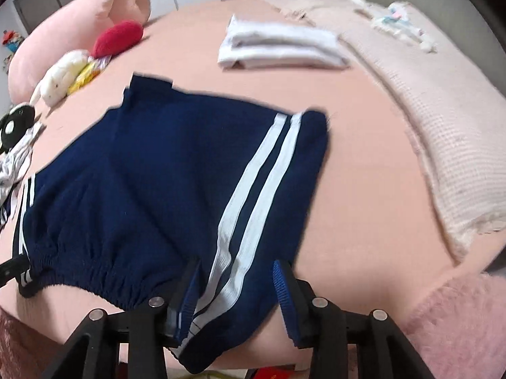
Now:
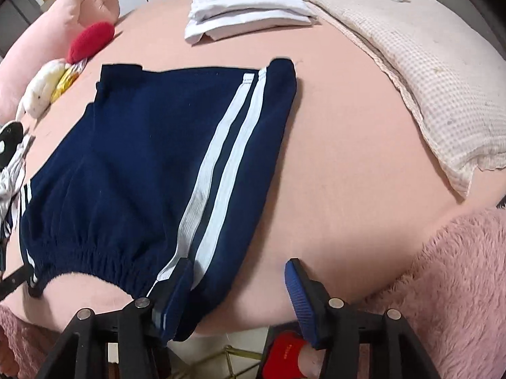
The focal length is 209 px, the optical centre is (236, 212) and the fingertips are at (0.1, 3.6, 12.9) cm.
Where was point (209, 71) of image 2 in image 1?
[241, 105]
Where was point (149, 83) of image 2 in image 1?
[178, 102]
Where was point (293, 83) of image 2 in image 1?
[324, 138]
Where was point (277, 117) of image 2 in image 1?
[308, 169]
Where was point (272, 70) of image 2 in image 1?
[305, 121]
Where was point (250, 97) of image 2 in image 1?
[281, 142]
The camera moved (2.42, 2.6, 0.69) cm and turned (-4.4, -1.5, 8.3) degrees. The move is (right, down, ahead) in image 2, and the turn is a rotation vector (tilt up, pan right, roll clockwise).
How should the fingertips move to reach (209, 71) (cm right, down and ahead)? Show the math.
Match in image 1: (241, 105)
Lens distortion: too large to triangulate
Estimated depth ≈ 20.3 cm
Right of the camera ≈ -3.1 cm
Down from the camera ≈ -16.6 cm
Offset = (right, down, depth) − fingertips = (-3.1, -16.6, 20.3) − (0.1, 3.6, 12.9) = (-3.2, -20.2, 7.4) cm
Would the fingertips close on that exact spot? no
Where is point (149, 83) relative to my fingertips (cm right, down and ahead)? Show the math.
Match in image 1: (178, 102)
Lens distortion: too large to triangulate
Estimated depth ≈ 20.7 cm
Right of the camera ≈ -10.8 cm
Down from the camera ≈ -16.1 cm
Offset = (right, down, depth) − fingertips = (-10.8, -16.1, 20.7) − (0.1, 3.6, 12.9) = (-10.9, -19.7, 7.8) cm
Would the fingertips close on that exact spot? no
